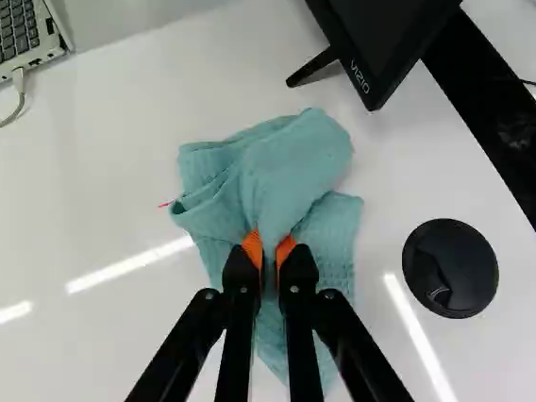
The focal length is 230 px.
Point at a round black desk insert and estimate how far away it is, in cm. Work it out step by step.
Pixel: (449, 266)
Endpoints: (450, 219), (450, 318)
Apparent size = 318 - 219 = 99 px
Physical size ≈ 9.0 cm
Distance = focal length × physical size / apparent size = 230 × 9.0 / 99 = 20.9 cm
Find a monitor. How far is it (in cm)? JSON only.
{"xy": [391, 12], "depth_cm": 14.1}
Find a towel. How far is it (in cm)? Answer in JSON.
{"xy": [287, 173], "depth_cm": 17.3}
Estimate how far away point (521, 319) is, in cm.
19.6
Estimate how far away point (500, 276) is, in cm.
20.5
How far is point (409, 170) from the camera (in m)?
0.230
